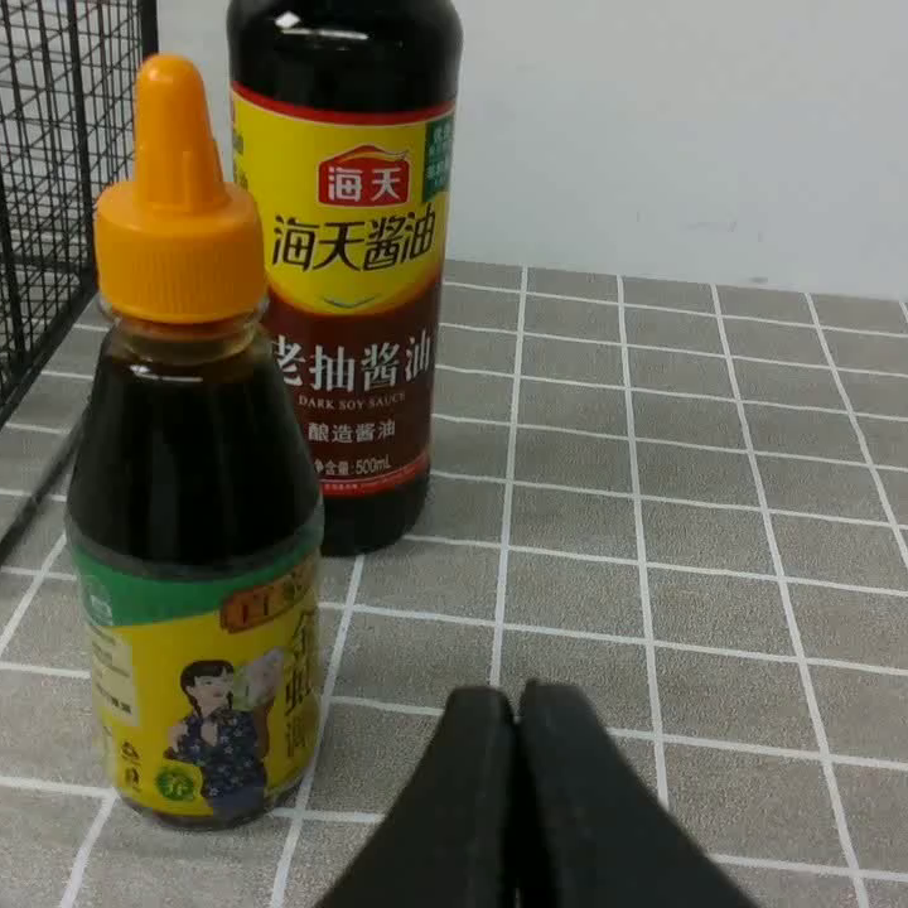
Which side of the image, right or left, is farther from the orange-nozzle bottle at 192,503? right
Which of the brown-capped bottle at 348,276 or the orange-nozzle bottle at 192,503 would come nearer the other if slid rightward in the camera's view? the orange-nozzle bottle
